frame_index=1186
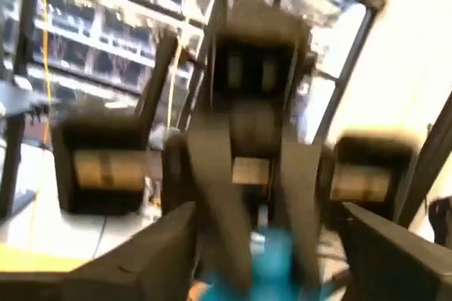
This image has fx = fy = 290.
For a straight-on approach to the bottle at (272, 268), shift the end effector 0.2 cm to the right and 1.4 cm down.
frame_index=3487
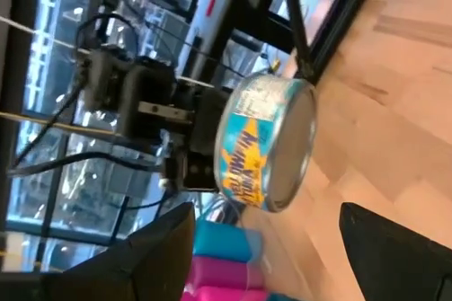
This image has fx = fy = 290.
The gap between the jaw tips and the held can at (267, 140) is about 4.7 cm.
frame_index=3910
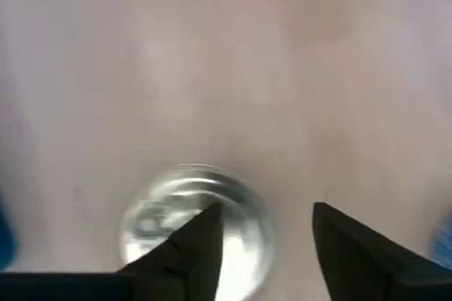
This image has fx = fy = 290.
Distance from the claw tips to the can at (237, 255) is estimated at 10.0 cm.
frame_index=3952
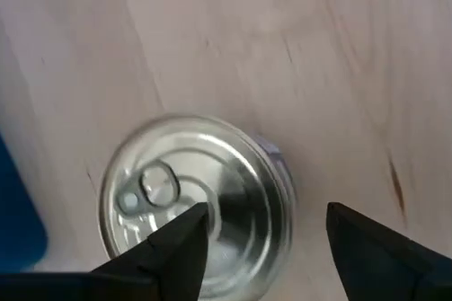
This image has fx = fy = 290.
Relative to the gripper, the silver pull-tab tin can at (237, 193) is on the left.
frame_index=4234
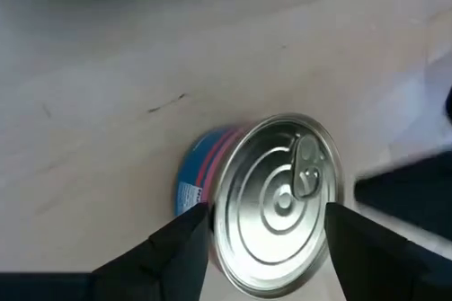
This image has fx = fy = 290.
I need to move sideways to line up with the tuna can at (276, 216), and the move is 0.7 cm to the right.
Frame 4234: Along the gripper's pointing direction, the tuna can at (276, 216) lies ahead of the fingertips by 2.0 cm.
